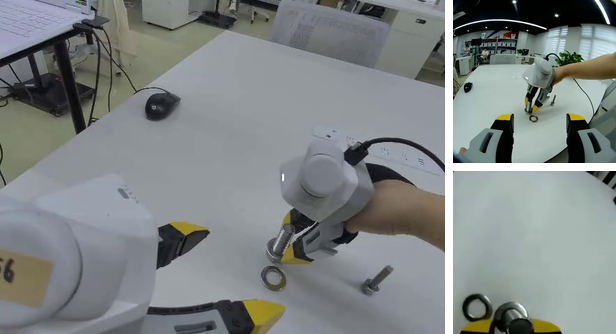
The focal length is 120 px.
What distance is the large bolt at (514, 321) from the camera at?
2.7 in

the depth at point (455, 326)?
4.0 in

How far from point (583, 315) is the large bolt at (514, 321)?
4.9 in

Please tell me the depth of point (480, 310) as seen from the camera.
4.7 in

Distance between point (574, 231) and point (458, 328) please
8.5 in

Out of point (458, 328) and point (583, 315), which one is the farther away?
point (583, 315)

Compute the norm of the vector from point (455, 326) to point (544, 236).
6.6 in

